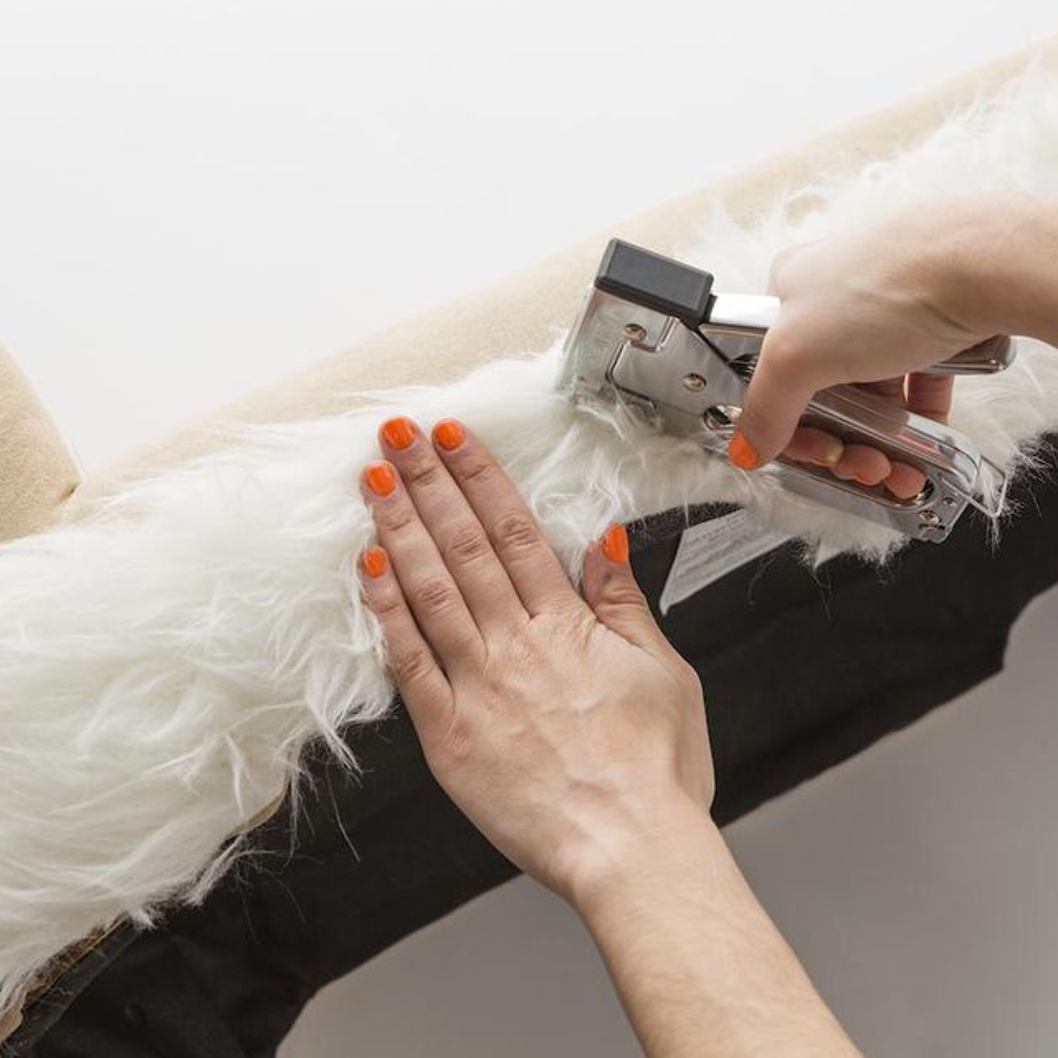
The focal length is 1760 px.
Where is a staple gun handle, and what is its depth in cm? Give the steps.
Position in the image: (762, 313)
Edge pixels: (700, 323), (1010, 362)
Size in the image = sqrt((1010 - 700)^2 + (362 - 323)^2) = 312 px
Actual size ≈ 11.3 cm
Distance from the camera = focal length * actual size / size in the image = 1760 * 11.3 / 312 = 63.7 cm
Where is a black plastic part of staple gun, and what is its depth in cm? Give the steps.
Position in the image: (655, 283)
Edge pixels: (600, 260), (711, 305)
Size in the image = sqrt((711 - 600)^2 + (305 - 260)^2) = 120 px
Actual size ≈ 4.2 cm
Distance from the camera = focal length * actual size / size in the image = 1760 * 4.2 / 120 = 61.6 cm
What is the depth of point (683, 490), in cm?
69.0
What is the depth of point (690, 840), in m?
0.619
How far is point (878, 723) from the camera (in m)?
0.851
